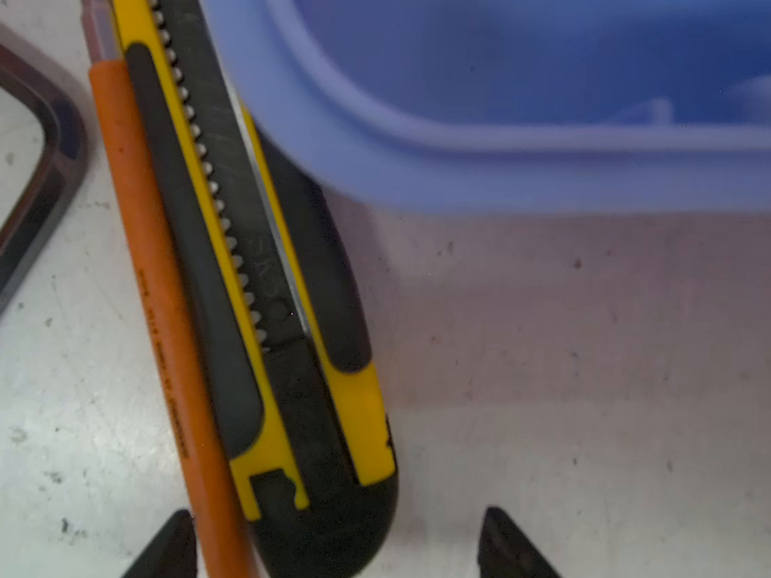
| EE-frame delta to the utility knife at (x=240, y=259) (cm) | 2 left, then 4 up, then 3 forward |
